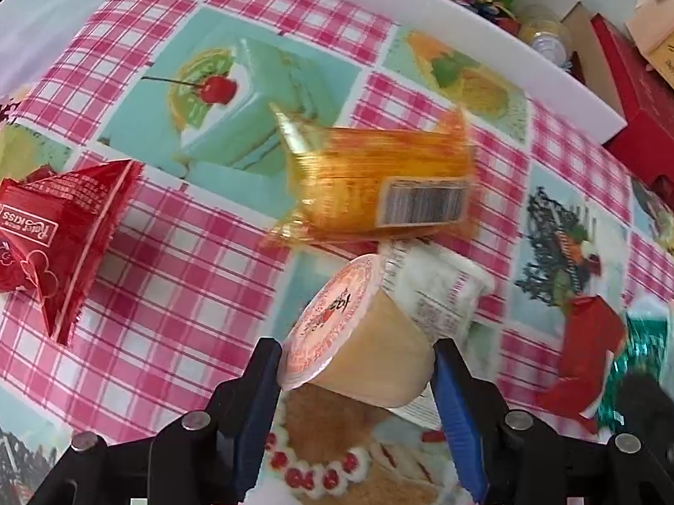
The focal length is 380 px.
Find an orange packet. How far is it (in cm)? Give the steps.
Pixel: (380, 190)
Endpoints: (373, 234), (374, 129)
Apparent size = sqrt((374 - 373)^2 + (234 - 129)^2) = 105 px
Real size: about 4.6 cm
Depth = focal length * real size / apparent size = 380 * 4.6 / 105 = 16.6 cm
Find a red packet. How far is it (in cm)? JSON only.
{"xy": [55, 234], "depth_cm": 10.5}
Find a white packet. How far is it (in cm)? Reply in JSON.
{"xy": [436, 284], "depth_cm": 17.8}
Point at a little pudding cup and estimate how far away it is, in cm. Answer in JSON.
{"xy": [355, 328], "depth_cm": 8.6}
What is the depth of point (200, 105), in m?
0.18
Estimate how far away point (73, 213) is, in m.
0.11
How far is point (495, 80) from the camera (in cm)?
26.1
